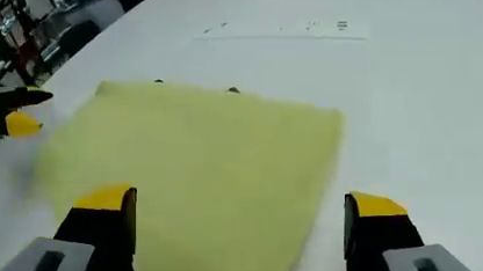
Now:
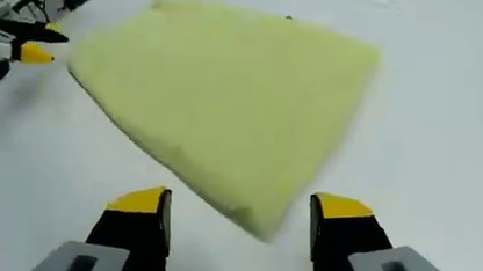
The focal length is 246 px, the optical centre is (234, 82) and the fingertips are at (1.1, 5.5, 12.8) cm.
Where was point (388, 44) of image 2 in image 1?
[352, 87]
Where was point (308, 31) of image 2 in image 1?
[261, 105]
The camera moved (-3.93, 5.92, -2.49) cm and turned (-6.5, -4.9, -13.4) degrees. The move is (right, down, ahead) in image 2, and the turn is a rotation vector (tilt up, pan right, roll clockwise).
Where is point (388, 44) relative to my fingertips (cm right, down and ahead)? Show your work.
Same point in image 1: (352, 87)
Lens distortion: too large to triangulate
Estimated depth: about 23.3 cm
Right of the camera: about 17.1 cm
Down from the camera: about -4.2 cm
Offset = (right, down, depth) - fingertips = (17.1, -4.2, 23.3) - (1.1, 5.5, 12.8) = (16.0, -9.7, 10.5) cm
Would closing now pinch that exact spot? no
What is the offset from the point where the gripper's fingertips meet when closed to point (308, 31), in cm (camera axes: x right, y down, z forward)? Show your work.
Same point in image 1: (261, 105)
Lens distortion: small
With the camera's turn undone = (261, 105) rotated by (6.5, 4.9, 13.4) degrees = (279, 86)
Parallax in y = 86 - 31 = 55 px
Pixels from centre = 86 - 82 = 4 px
Depth = (focal length * move down - pixels from centre * move ahead) / parallax = (246 * 5.92 - 4 * (-2.49)) / 55 = (1456.32 - (-9.96)) / 55 = 1466.28 / 55 = 26.7 cm
Right of the camera: about 8.3 cm
Down from the camera: about -5.8 cm
Offset = (right, down, depth) - fingertips = (8.3, -5.8, 26.7) - (1.1, 5.5, 12.8) = (7.2, -11.3, 13.9) cm
Would closing now pinch that exact spot? no
